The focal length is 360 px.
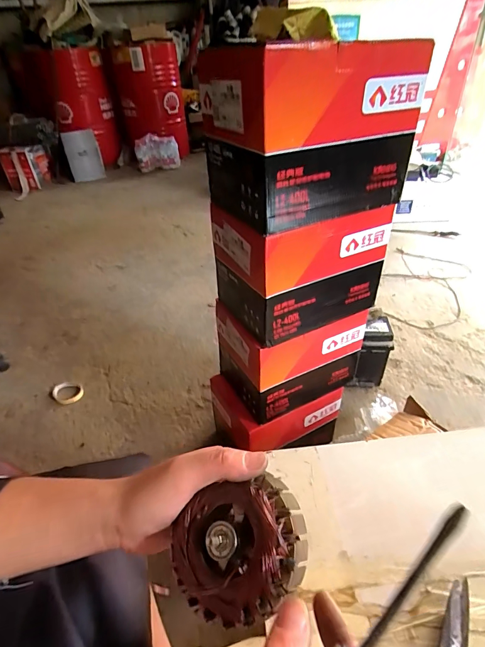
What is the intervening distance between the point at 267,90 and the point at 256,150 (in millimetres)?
65

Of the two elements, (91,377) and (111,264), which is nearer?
(91,377)

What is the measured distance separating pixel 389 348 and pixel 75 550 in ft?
2.822

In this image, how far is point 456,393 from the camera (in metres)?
1.000

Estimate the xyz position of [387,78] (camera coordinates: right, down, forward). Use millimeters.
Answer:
(172, -289, 424)

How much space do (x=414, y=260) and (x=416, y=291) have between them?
0.260m

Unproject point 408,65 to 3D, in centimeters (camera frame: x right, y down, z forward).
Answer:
(19.7, -30.6, 42.7)

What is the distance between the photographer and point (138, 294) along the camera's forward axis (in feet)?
5.076

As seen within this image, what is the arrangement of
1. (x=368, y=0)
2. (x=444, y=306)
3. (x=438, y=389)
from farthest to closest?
(x=368, y=0), (x=444, y=306), (x=438, y=389)

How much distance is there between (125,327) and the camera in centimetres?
135.6

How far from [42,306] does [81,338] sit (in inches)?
13.09

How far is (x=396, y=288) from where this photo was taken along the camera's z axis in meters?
1.402

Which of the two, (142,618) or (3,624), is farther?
(142,618)

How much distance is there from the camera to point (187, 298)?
60.00 inches

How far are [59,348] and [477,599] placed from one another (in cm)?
135.6

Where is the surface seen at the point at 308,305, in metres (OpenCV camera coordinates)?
(0.110, -0.030, 0.600)

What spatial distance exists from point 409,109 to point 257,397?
0.529m

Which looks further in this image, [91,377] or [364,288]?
[91,377]

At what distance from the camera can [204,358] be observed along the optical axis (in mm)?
1192

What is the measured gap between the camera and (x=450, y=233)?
1748mm

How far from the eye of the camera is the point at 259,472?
0.233 m

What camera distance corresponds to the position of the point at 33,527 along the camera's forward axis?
0.250 metres

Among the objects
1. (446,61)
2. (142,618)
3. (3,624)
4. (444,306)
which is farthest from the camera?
(446,61)
